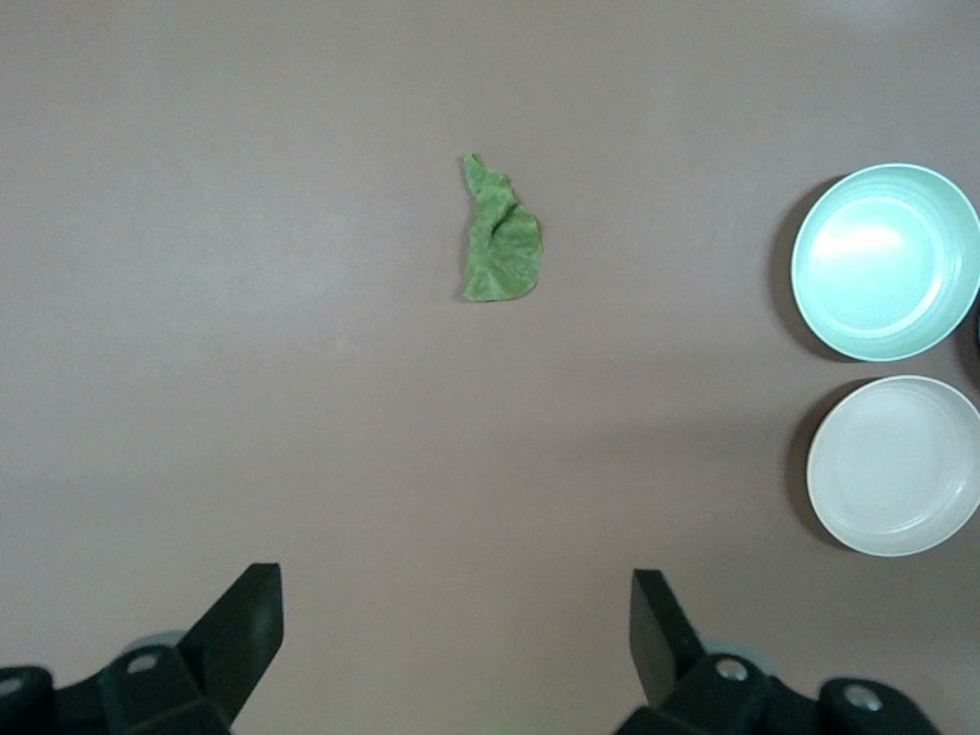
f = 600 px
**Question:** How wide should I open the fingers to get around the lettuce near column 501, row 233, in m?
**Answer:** approximately 0.07 meters

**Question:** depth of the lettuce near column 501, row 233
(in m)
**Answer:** approximately 0.60 meters

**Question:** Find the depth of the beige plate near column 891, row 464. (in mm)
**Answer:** approximately 645 millimeters

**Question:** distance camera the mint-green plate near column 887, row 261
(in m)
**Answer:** approximately 0.61 meters

